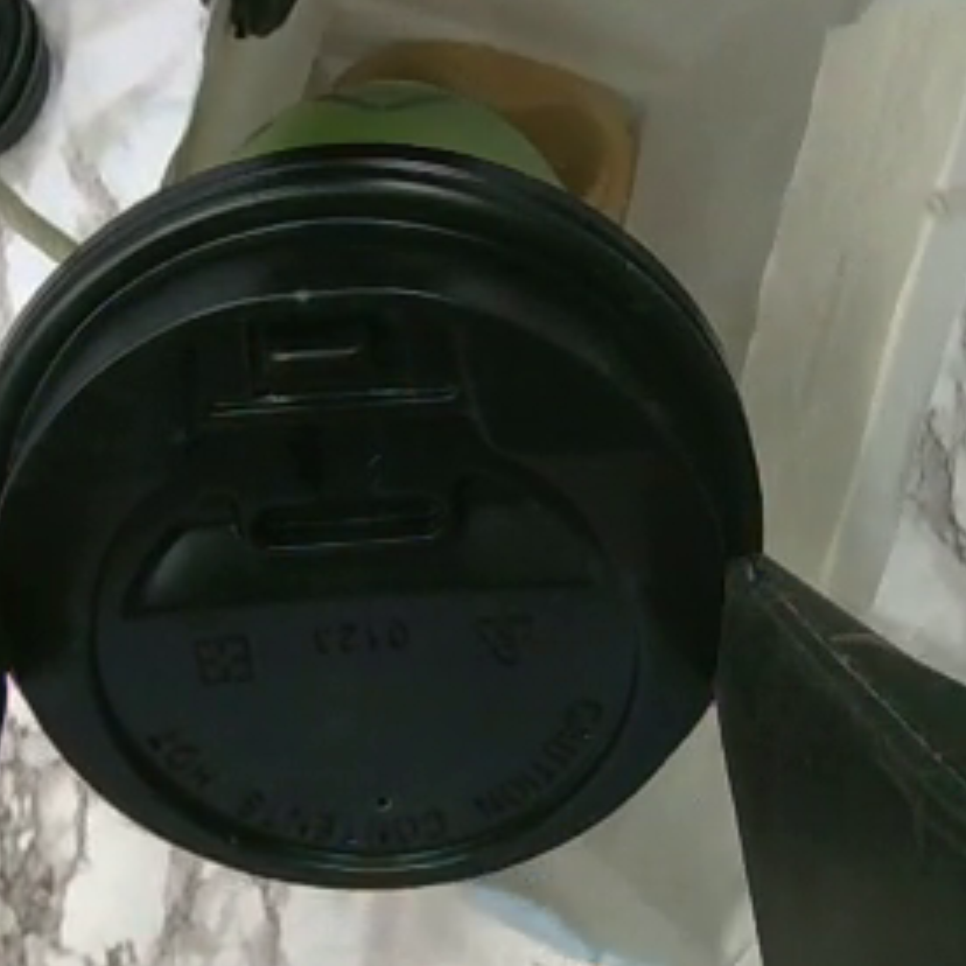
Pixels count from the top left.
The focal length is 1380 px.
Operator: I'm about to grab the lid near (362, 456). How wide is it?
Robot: Approx. 8 centimeters.
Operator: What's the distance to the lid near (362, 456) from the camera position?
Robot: Approx. 14 centimeters.
